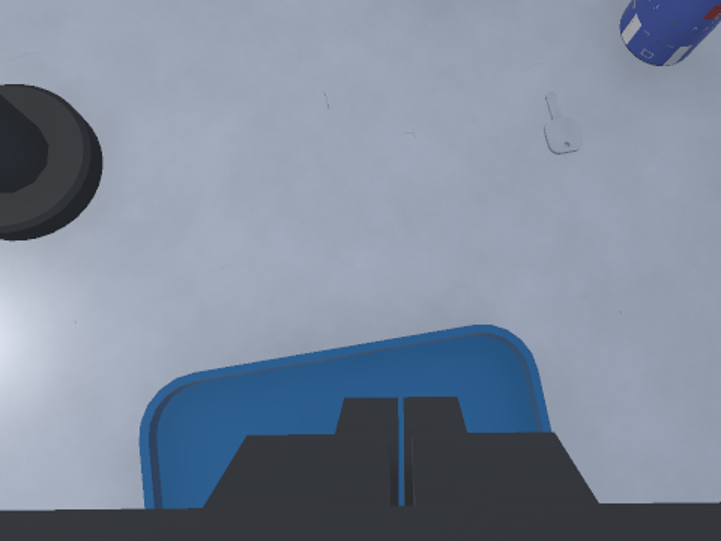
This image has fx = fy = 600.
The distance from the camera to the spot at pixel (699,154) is 0.385 metres.
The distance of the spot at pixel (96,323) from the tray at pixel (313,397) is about 0.130 metres.
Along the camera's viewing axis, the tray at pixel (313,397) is 0.345 metres out.
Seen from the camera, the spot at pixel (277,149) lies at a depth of 0.380 metres.
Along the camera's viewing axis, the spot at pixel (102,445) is 0.342 metres out.
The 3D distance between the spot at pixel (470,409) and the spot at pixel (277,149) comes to 0.197 metres.
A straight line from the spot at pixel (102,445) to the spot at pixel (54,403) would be 0.036 metres long.
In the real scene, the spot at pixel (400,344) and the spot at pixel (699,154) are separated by 0.239 metres, point to point.
